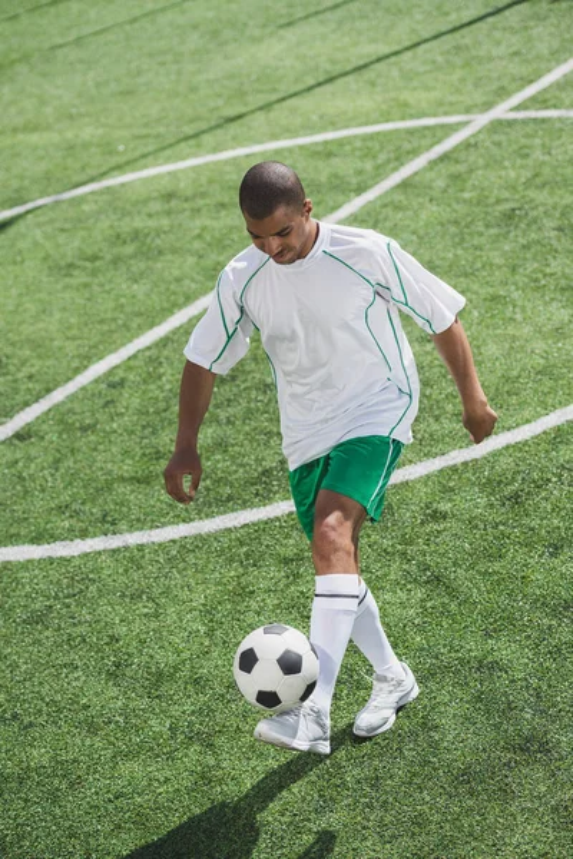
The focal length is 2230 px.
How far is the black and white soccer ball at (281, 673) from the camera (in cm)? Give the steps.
Opposite edges: (277, 623), (277, 712)
Actual size ≈ 31.0 cm
Size in the image = 712 − 623 = 89 px
Distance = focal length × actual size / size in the image = 2230 × 31.0 / 89 = 776.7 cm
